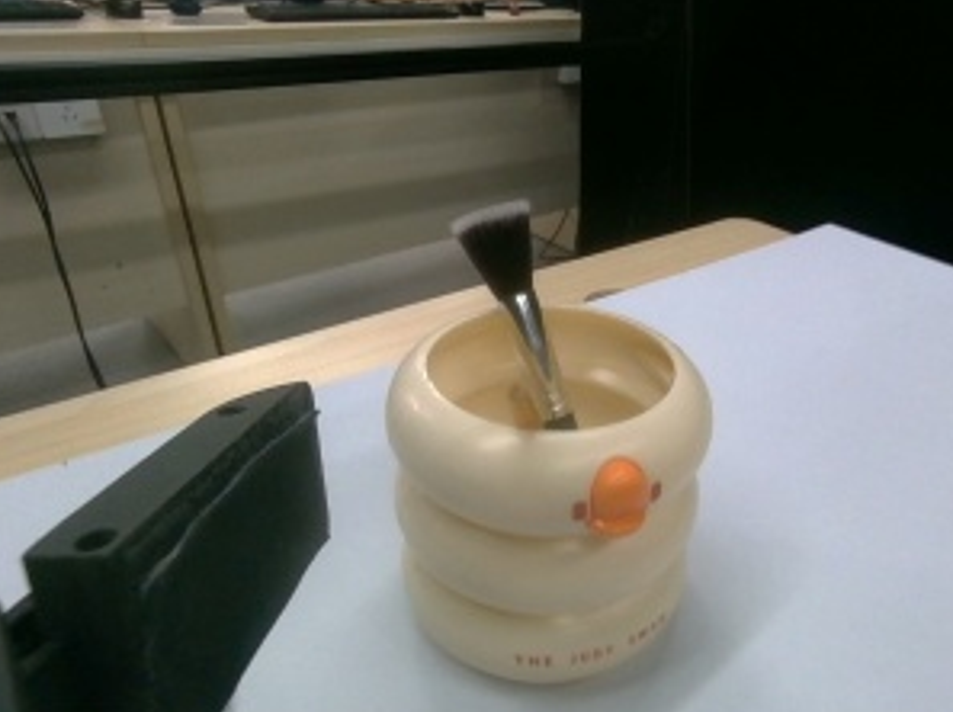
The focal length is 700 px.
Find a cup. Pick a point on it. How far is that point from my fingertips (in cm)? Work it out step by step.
Where the fingertips would meet: at (638, 408), depth ≈ 11.4 cm
Cup: at (547, 514), depth ≈ 18.5 cm
Forward = object depth − fingertip depth = 18.5 − 11.4 = 7.1 cm
Right of the fingertips ≈ -1.8 cm
Down from the fingertips ≈ 3.3 cm
Straight-line distance = √(forward² + right² + down²) = √(7.1² + (-1.8)² + 3.3²) = 8.0 cm
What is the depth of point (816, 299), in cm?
50.1
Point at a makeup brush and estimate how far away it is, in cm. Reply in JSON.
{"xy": [489, 229], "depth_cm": 23.0}
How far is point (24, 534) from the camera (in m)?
0.276
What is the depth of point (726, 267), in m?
0.545
